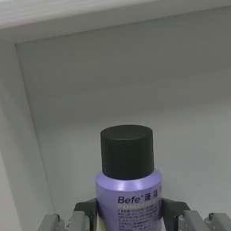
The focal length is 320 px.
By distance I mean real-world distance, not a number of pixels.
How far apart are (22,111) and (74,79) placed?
0.182 ft

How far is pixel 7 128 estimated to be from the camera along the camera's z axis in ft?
0.722

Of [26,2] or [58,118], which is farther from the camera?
[58,118]

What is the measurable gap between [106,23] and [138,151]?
11.3cm

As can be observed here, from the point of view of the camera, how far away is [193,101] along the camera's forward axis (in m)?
0.297

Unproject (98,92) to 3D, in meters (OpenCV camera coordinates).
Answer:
(-0.016, -0.021, 0.294)

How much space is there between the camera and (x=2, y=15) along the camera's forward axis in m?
0.194

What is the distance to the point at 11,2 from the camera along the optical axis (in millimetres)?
194

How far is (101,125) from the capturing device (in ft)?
0.977

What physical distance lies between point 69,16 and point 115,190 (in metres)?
0.113

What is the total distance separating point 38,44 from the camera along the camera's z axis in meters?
0.285

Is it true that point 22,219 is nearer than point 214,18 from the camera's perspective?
Yes

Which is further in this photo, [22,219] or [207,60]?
[207,60]

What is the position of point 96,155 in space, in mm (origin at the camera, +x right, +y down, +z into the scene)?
(-18, 38, 301)

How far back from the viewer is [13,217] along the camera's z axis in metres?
0.204

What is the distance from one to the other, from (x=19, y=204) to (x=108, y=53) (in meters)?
0.151

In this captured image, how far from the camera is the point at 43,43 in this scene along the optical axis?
28.5cm
